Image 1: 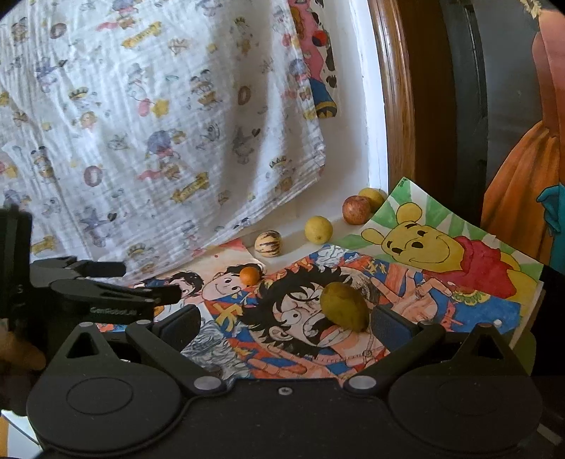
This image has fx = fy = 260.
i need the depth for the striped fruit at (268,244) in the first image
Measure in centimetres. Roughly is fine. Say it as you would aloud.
forty-nine centimetres

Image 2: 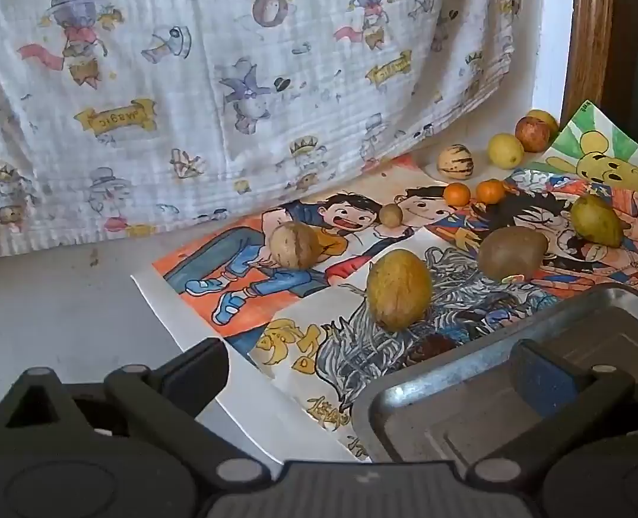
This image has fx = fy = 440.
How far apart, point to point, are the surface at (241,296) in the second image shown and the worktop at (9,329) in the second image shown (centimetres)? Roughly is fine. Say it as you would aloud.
twenty-six centimetres

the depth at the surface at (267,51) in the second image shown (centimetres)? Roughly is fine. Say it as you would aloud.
thirty-nine centimetres

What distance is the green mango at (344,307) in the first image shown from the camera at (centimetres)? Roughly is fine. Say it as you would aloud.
thirty-one centimetres

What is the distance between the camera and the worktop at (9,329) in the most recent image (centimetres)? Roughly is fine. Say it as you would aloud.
thirty-eight centimetres

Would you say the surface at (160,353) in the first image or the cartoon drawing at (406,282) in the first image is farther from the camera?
the cartoon drawing at (406,282) in the first image

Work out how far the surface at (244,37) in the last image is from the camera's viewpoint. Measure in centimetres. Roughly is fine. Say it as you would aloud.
thirty-seven centimetres

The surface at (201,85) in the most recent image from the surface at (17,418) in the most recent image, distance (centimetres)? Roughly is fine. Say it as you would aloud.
thirty-six centimetres

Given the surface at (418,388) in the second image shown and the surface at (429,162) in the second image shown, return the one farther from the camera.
the surface at (429,162) in the second image shown

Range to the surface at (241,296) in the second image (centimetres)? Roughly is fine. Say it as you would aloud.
forty centimetres

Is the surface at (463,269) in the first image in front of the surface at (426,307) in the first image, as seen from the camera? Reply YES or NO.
NO

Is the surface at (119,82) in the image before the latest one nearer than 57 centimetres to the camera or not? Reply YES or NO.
YES

